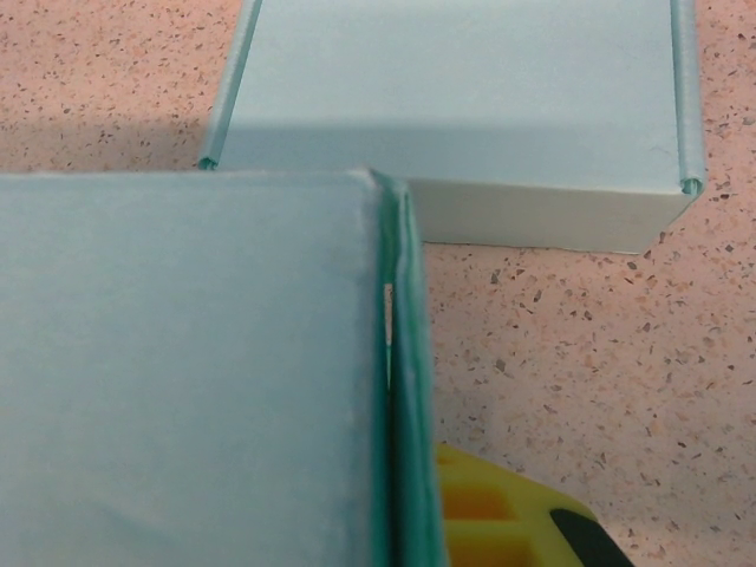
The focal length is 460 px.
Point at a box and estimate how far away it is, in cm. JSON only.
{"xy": [536, 121], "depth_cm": 13.8}
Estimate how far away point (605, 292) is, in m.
0.161
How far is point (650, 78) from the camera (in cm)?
13.7
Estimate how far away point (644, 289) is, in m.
0.159
